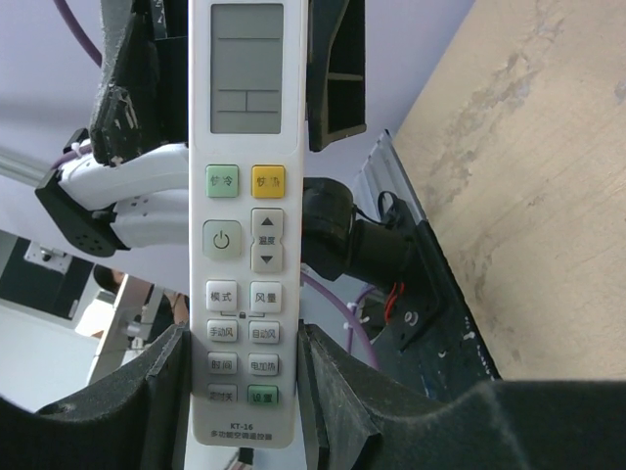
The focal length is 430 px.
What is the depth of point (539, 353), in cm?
26.7
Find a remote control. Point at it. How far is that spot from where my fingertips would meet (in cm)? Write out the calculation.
Where the fingertips would meet: at (245, 316), depth ~ 14.8 cm
Remote control: at (247, 34), depth ~ 12.3 cm
Forward = object depth - fingertip depth = 12.3 - 14.8 = -2.5 cm
Right of the fingertips ~ 0.1 cm
Down from the fingertips ~ -8.6 cm
Total distance = sqrt(forward**2 + right**2 + down**2) = sqrt((-2.5)**2 + 0.1**2 + (-8.6)**2) = 9.0 cm
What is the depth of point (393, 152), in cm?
62.2
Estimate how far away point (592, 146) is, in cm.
28.4
